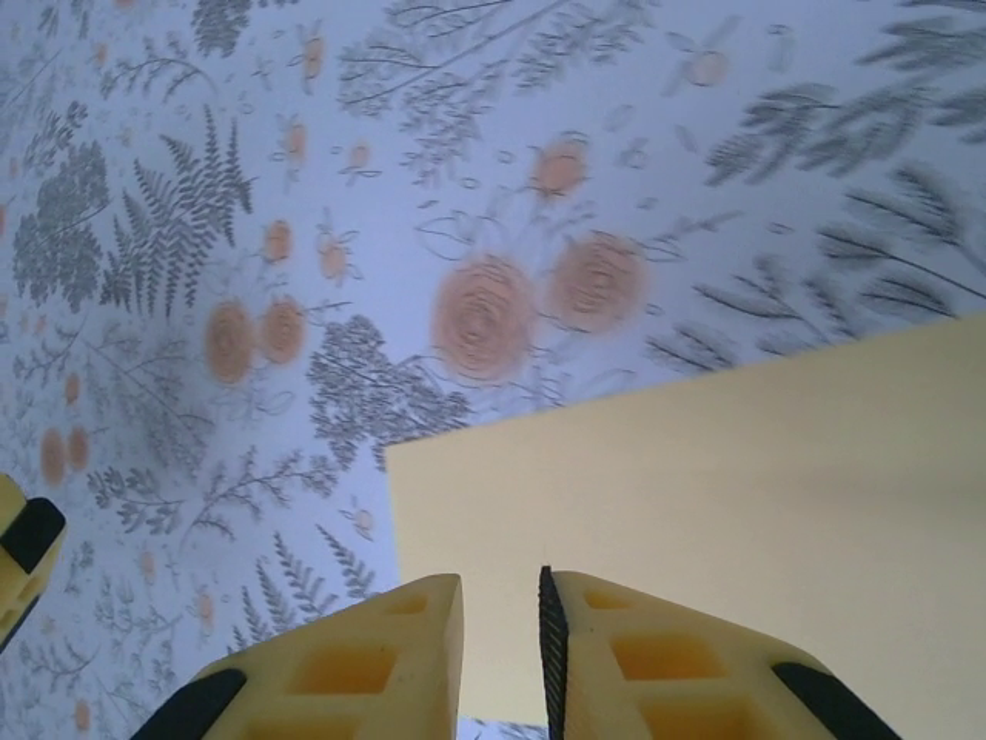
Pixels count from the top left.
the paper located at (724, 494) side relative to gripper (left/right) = right
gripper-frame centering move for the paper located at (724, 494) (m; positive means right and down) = 0.059, 0.024
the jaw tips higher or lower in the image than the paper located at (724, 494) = lower
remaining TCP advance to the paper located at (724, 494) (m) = 0.058
